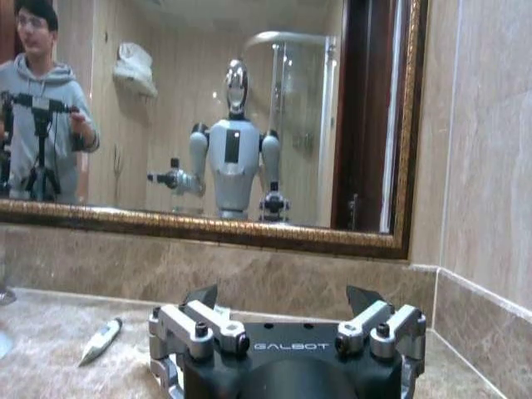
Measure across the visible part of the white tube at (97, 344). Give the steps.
True span ~ 10.6 cm
Edge pixels: (80, 362), (121, 320)
Apparent span = sqrt((121 - 80)**2 + (362 - 320)**2) = 59 px
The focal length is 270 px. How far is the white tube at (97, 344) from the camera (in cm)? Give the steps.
Distance from the camera = focal length * true span / apparent span = 270 * 10.6 / 59 = 48.5 cm
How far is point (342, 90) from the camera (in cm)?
184.4
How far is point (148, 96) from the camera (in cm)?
283.1
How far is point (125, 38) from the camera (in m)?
2.578
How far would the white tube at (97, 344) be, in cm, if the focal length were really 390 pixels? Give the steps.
Distance from the camera = focal length * true span / apparent span = 390 * 10.6 / 59 = 70.1 cm
